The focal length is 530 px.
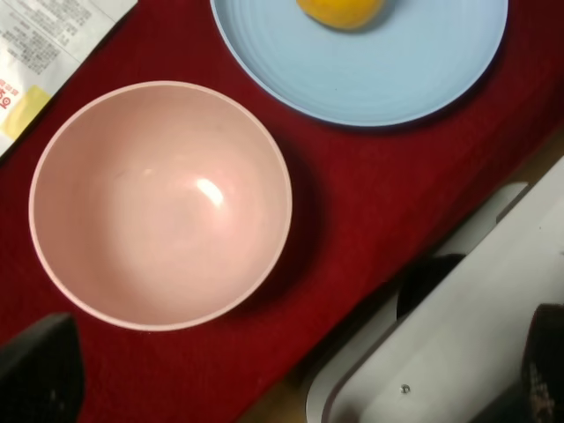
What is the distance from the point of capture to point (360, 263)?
1.254 feet

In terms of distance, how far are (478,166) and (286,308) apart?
0.179 meters

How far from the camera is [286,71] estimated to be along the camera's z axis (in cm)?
39.8

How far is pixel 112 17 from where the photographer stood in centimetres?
39.8

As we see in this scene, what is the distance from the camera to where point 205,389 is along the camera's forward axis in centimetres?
35.6

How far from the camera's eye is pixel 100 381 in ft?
0.321

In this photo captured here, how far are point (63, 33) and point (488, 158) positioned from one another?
12.80 inches

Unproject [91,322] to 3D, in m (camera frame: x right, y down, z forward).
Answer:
(-0.130, 0.072, 0.357)

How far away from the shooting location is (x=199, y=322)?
0.981ft

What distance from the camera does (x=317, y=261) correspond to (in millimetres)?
380

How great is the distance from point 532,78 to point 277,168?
9.18 inches

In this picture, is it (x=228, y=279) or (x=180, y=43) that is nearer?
(x=228, y=279)

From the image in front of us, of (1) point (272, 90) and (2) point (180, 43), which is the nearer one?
(1) point (272, 90)

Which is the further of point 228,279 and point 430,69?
point 430,69

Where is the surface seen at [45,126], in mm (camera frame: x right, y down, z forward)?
(-173, -63, 385)

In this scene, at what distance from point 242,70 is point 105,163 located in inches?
4.96

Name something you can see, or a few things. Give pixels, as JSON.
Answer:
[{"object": "fruit", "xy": [343, 11]}]

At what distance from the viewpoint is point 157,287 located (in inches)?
13.87
